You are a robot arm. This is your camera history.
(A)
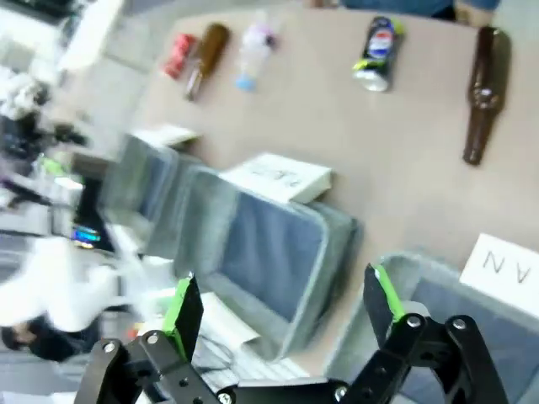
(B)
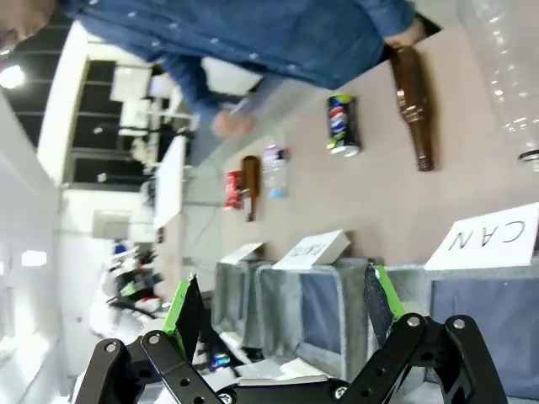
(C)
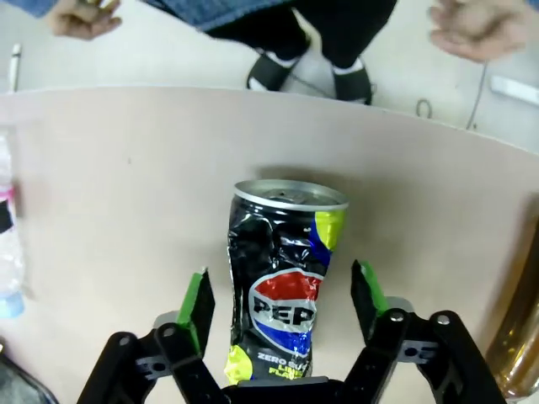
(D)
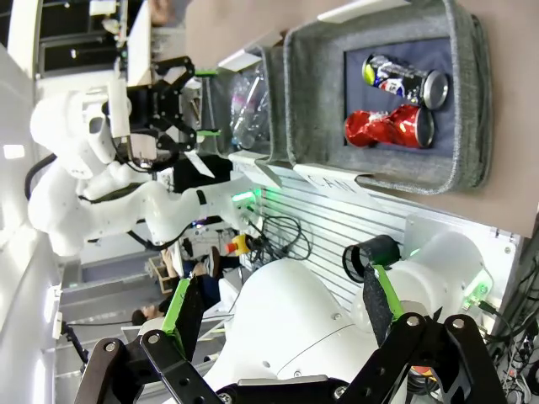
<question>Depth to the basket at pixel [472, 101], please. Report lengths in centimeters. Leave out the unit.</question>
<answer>25.7</answer>
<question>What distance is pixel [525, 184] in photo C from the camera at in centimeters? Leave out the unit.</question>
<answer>11.7</answer>
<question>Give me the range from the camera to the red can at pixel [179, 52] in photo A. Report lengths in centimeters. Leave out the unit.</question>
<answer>65.7</answer>
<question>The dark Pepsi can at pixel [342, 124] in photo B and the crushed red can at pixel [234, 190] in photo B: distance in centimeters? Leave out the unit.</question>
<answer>49.5</answer>
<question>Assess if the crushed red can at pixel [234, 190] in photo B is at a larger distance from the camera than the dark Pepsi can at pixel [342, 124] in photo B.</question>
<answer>Yes</answer>
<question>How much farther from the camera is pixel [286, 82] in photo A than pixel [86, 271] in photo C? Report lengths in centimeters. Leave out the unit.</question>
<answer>33.4</answer>
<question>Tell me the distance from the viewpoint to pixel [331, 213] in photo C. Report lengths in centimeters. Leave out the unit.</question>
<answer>10.5</answer>
